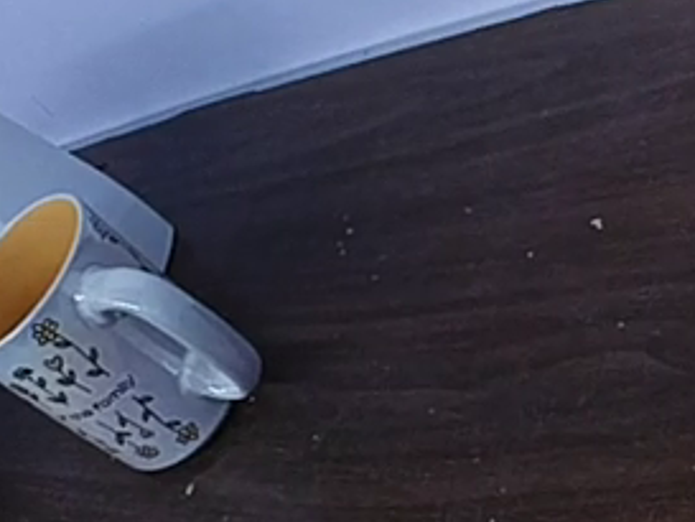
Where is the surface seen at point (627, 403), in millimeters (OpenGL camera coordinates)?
(102, -53, -304)

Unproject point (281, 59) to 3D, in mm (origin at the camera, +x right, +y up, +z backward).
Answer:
(-48, 142, -599)

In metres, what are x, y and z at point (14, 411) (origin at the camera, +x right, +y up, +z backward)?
(-0.215, -0.098, -0.526)

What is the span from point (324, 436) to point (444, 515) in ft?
0.248

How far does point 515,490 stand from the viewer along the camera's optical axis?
309mm

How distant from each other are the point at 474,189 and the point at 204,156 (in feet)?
0.754

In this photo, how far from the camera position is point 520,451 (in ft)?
1.045

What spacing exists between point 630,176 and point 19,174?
32.4 cm

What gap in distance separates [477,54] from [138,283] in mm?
249

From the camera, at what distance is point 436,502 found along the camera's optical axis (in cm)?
32.5

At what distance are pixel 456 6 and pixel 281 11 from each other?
12.3cm

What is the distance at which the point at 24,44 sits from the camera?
665mm

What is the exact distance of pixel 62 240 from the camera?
39.8 cm

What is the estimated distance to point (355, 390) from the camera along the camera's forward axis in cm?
38.2

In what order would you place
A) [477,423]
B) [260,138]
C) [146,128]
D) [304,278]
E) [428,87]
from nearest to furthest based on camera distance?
[477,423] → [304,278] → [428,87] → [260,138] → [146,128]

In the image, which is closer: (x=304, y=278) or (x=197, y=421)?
(x=197, y=421)

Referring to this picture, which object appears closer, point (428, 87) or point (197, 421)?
point (197, 421)

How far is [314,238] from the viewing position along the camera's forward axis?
0.462m

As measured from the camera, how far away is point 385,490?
34.2 cm

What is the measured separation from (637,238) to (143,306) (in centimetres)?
20.1

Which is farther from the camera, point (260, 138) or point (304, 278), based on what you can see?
point (260, 138)

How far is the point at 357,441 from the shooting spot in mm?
364

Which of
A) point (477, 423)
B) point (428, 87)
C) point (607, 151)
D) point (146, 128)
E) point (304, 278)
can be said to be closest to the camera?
point (477, 423)
